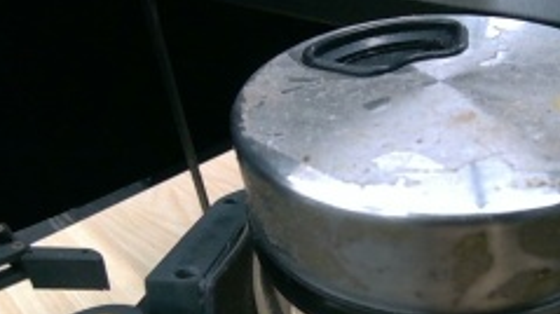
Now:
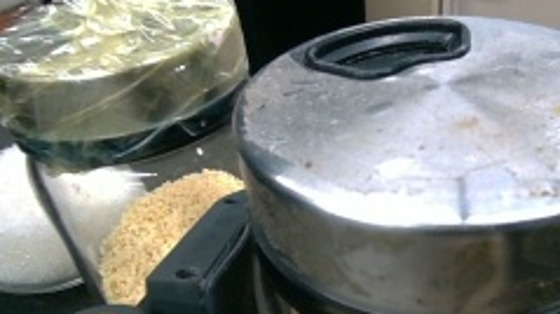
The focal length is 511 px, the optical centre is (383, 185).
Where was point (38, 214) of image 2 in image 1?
out of view
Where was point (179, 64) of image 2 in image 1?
out of view
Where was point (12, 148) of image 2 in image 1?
out of view
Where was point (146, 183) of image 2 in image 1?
out of view
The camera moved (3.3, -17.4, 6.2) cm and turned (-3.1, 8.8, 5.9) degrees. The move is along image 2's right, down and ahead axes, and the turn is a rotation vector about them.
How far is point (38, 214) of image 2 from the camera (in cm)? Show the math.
In image 1: out of view, so can't triangulate
Depth ≈ 17.2 cm
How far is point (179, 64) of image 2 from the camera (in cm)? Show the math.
In image 1: out of view, so can't triangulate
Depth ≈ 10.3 cm
